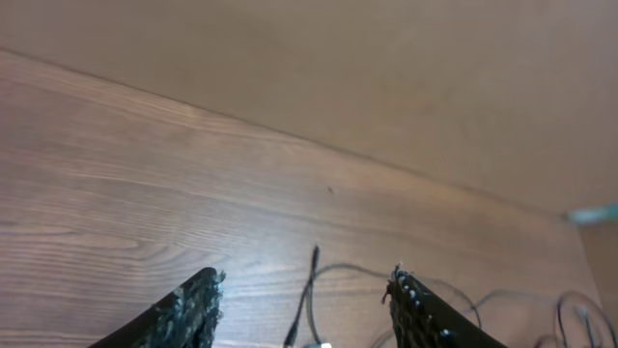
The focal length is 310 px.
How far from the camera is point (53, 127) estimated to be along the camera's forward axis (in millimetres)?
467

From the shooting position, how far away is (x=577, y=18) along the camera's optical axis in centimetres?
37.6

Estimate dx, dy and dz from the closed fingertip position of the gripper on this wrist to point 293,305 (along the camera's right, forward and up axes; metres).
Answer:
(-0.027, 0.414, -0.180)

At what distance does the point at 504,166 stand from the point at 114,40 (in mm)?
776

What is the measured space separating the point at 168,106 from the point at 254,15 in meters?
0.250

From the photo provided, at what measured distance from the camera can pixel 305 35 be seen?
42.4cm

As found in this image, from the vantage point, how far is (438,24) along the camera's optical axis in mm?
396

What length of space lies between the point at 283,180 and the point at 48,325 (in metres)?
0.384

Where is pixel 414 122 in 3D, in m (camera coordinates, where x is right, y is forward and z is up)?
(0.193, 0.577, 0.096)

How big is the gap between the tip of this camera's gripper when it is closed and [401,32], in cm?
40.2

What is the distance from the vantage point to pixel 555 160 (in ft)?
2.158

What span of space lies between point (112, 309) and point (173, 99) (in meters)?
0.349

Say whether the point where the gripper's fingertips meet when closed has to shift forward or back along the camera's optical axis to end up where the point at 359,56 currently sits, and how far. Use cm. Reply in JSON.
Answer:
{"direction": "forward", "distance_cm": 35.4}

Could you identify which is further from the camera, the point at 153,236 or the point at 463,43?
the point at 153,236

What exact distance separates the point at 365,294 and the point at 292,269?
148 millimetres

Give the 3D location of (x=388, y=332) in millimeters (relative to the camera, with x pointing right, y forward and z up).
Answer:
(141, 560, -282)

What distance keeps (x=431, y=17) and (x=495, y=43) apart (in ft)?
0.334

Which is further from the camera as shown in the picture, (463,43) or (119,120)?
(119,120)

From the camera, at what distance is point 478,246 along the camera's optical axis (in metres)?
0.735

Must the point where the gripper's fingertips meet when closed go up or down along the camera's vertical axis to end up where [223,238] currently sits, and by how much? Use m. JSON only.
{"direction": "down", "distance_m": 0.069}

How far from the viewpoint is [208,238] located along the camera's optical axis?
49.7 cm

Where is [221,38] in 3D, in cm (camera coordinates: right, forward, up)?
(-12.3, 43.6, 19.0)

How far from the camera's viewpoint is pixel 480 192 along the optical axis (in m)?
0.811

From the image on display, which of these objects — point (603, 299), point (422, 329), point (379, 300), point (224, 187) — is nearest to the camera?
point (422, 329)

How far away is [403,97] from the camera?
0.519 metres

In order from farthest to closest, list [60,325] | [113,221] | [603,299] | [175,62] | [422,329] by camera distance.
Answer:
[603,299]
[175,62]
[113,221]
[60,325]
[422,329]

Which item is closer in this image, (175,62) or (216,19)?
(216,19)
